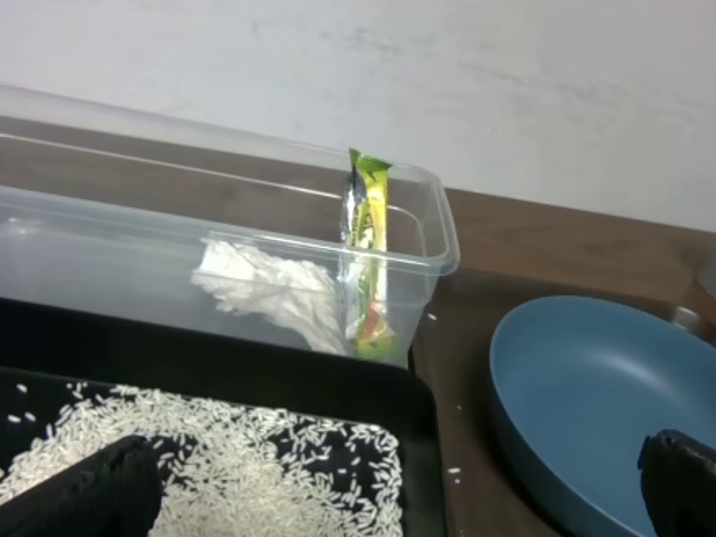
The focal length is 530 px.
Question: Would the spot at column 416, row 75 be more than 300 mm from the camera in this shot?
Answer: Yes

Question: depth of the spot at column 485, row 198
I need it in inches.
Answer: Roughly 24.7 in from the viewpoint.

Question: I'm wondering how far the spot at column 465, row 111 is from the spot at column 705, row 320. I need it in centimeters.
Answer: Close to 32.0 cm.

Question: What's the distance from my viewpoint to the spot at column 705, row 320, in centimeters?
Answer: The camera is 45.5 cm from the spot at column 705, row 320.

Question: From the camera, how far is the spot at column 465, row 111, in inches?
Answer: Looks like 22.8 in.

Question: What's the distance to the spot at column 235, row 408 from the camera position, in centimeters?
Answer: It's roughly 29.8 cm from the lens.

